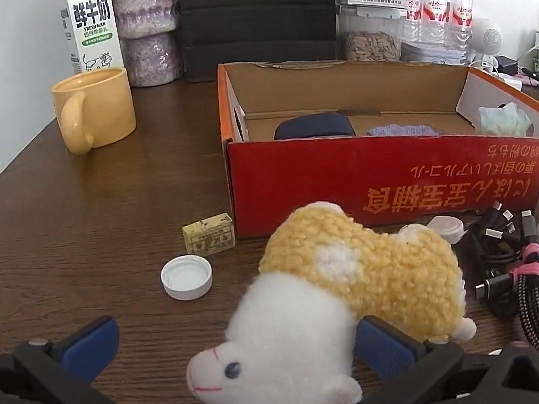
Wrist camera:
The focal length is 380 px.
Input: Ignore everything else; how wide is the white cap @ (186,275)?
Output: 3.0 cm
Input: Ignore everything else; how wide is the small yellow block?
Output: 3.2 cm
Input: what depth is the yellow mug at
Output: 37.9 cm
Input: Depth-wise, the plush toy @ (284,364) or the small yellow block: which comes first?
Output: the plush toy
